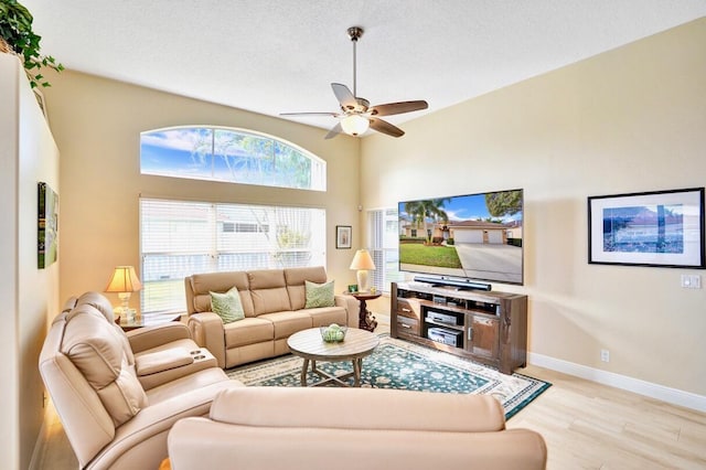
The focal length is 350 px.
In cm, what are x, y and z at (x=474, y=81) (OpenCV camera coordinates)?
(142, -179, 405)

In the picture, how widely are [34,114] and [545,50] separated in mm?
4223

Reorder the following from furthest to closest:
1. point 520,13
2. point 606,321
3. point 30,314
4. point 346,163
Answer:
1. point 346,163
2. point 606,321
3. point 520,13
4. point 30,314

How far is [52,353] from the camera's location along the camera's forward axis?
1.55 metres

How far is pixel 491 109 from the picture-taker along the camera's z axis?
4418 millimetres

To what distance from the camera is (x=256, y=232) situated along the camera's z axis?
17.1ft

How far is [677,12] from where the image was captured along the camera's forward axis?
2822mm

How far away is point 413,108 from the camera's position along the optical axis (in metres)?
2.93

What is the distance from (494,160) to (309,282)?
2936mm

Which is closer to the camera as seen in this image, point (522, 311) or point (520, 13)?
point (520, 13)

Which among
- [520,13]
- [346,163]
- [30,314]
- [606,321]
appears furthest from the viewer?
[346,163]

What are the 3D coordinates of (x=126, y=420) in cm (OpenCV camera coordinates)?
(-109, 89, 168)

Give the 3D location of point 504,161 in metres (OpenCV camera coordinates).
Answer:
(1.88, -0.91, 4.30)

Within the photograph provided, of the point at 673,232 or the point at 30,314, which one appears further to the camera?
the point at 673,232

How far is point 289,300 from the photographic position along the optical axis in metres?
4.71

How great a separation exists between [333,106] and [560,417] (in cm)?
430

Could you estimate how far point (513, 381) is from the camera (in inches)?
139

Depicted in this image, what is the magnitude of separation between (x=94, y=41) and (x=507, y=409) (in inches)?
193

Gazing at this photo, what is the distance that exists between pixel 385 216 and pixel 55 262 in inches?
173

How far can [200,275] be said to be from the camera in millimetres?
4188

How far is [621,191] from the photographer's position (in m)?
3.35

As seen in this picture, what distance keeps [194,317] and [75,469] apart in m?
1.73

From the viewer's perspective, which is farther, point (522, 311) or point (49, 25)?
point (522, 311)
